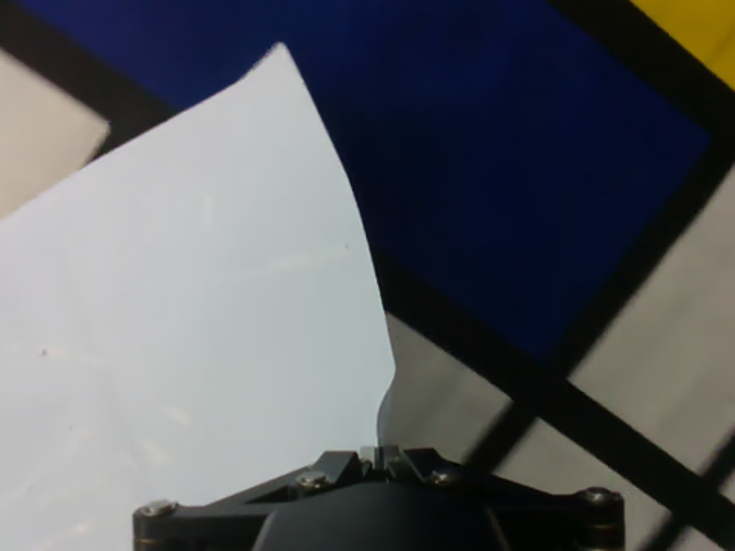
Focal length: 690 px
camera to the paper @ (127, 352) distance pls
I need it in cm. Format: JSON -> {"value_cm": 31.5}
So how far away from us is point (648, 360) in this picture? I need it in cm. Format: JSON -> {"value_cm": 39.6}
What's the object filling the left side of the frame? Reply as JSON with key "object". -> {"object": "white sheet"}
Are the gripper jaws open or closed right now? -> closed
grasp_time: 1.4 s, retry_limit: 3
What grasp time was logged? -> 1.4 s
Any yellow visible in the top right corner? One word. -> Yes
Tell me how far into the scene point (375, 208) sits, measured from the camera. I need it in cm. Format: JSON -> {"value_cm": 36.9}
